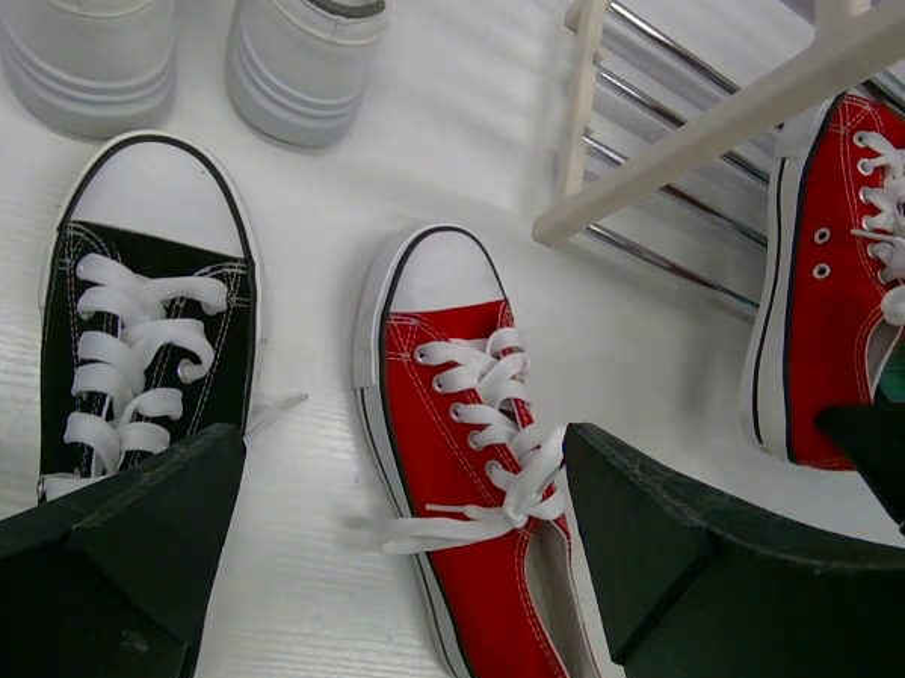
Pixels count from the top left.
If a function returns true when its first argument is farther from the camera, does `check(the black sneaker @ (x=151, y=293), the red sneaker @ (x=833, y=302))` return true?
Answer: no
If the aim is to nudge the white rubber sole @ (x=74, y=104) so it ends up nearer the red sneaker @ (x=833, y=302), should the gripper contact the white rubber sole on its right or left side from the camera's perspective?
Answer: left
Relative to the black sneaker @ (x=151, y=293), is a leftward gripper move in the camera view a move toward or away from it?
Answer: toward
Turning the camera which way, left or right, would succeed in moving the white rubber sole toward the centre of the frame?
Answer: left
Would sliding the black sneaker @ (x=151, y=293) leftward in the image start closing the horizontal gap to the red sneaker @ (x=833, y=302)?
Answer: no
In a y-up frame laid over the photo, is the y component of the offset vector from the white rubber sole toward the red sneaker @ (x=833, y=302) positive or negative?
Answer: negative
